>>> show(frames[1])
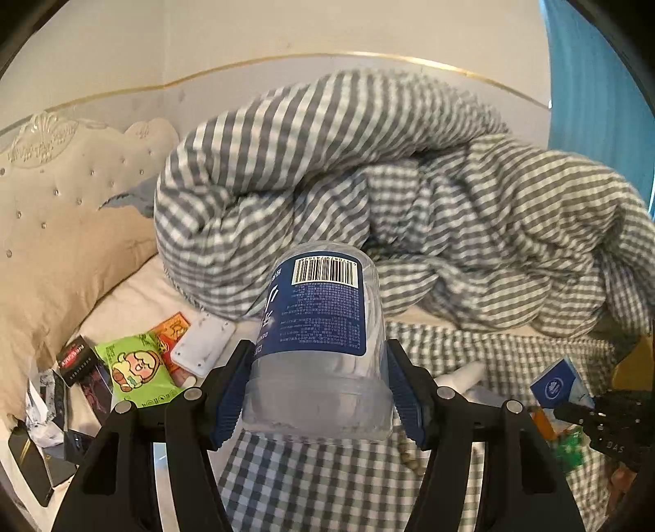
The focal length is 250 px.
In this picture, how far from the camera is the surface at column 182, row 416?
6.1 centimeters
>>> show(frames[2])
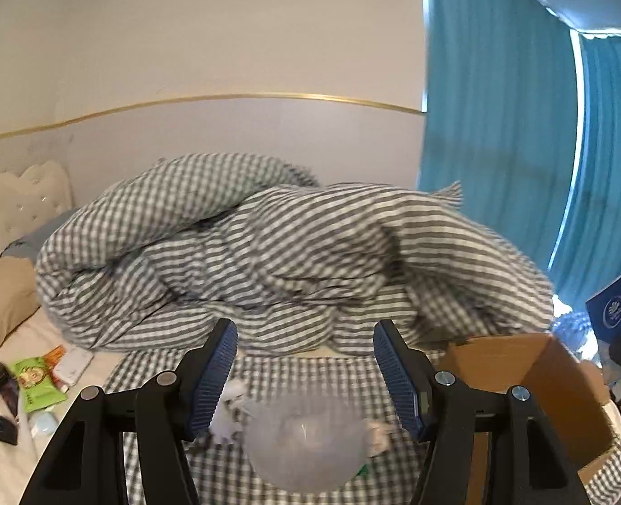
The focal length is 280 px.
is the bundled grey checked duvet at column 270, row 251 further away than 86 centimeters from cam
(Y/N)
N
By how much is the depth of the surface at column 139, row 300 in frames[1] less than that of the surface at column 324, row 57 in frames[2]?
64.8 centimeters
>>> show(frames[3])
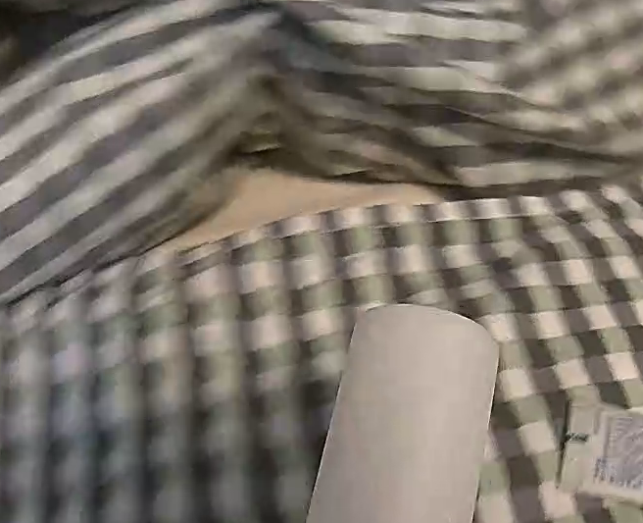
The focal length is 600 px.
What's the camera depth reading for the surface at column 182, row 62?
20.4 centimeters
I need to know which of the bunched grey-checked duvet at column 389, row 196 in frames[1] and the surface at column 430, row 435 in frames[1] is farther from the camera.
The bunched grey-checked duvet at column 389, row 196 in frames[1]
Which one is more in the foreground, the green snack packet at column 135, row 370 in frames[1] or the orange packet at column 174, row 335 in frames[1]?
The green snack packet
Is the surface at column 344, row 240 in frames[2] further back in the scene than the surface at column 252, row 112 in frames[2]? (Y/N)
N
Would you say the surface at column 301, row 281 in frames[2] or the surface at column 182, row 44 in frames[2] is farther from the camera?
The surface at column 182, row 44 in frames[2]
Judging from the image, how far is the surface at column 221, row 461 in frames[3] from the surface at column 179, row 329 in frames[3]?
5.2 centimeters
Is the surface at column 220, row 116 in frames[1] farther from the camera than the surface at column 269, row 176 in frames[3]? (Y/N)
N
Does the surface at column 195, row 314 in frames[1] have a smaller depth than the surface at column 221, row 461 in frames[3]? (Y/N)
N
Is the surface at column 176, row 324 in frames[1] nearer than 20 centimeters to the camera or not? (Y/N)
N
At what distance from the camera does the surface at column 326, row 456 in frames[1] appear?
22.9 centimeters
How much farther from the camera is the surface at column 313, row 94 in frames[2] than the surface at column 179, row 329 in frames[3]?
94.7 centimeters
